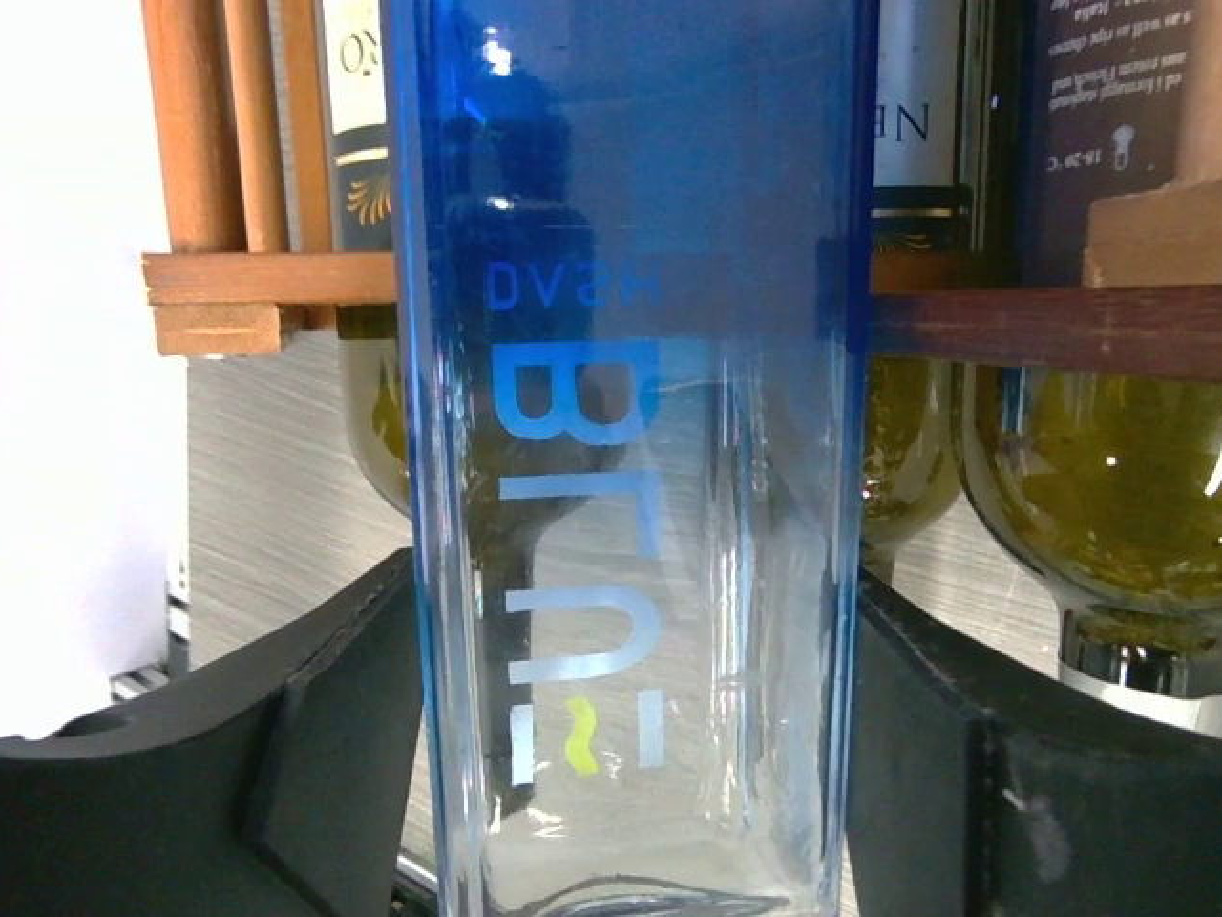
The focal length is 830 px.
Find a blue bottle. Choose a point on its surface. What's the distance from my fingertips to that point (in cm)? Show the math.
Where the fingertips would meet: at (624, 569), depth ≈ 14.9 cm
Blue bottle: at (631, 134), depth ≈ 9.5 cm
Forward = object depth - fingertip depth = 9.5 - 14.9 = -5.4 cm
Right of the fingertips ≈ 0.2 cm
Down from the fingertips ≈ -5.7 cm
Distance = √(forward² + right² + down²) = √((-5.4)² + 0.2² + (-5.7)²) = 7.9 cm
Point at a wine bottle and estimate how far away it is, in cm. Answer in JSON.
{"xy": [1200, 505], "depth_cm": 12.6}
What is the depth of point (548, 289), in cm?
9.9
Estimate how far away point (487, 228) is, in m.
0.096
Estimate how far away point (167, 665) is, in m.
0.640
